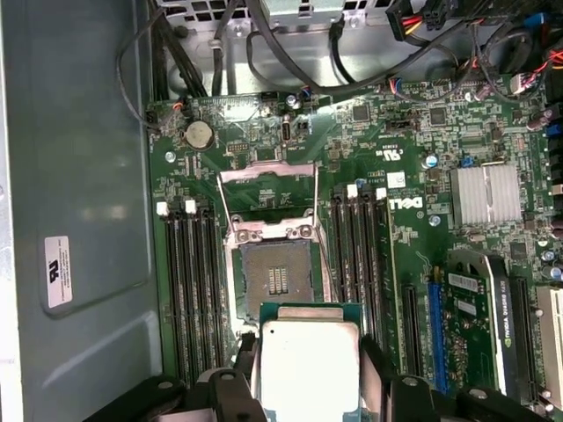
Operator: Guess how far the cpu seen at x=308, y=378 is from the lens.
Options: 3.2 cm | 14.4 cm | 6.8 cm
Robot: 14.4 cm
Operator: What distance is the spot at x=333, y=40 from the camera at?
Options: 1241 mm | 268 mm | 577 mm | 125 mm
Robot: 268 mm
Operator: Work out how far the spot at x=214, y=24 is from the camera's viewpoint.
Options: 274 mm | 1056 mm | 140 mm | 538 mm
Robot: 274 mm
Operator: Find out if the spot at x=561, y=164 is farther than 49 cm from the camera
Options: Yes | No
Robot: No
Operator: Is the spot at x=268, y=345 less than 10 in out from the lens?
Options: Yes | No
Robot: Yes
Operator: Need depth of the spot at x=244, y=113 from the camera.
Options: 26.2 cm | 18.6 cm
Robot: 26.2 cm
